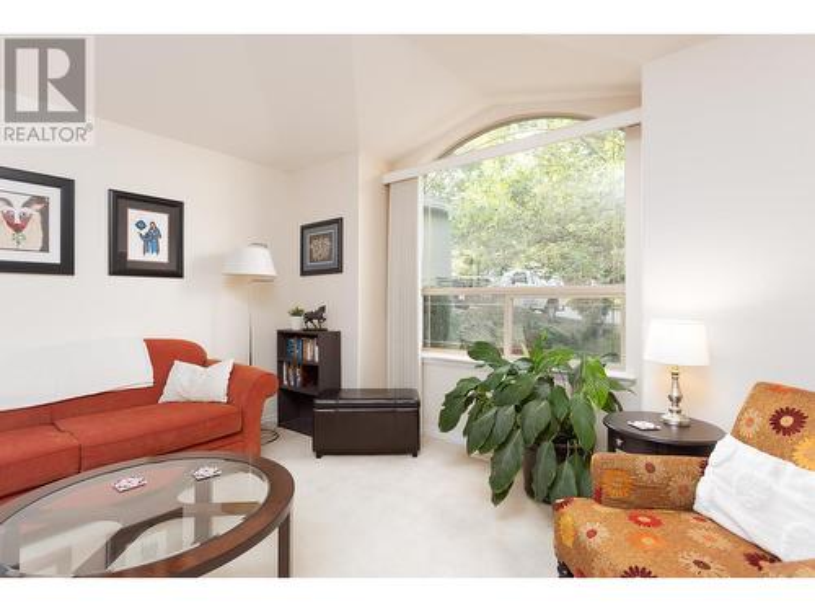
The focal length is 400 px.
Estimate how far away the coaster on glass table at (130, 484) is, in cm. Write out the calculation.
Opposite edges: (113, 488), (146, 479)
Physical size ≈ 13.5 cm
Apparent size = √((146 − 113)² + (488 − 479)²) = 34 px
Depth = focal length × physical size ÷ apparent size = 400 × 13.5 ÷ 34 = 158.8 cm
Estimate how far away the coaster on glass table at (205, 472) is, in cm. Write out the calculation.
Opposite edges: (192, 475), (221, 469)
Physical size ≈ 12.6 cm
Apparent size = √((221 − 192)² + (475 − 469)²) = 30 px
Depth = focal length × physical size ÷ apparent size = 400 × 12.6 ÷ 30 = 168.0 cm
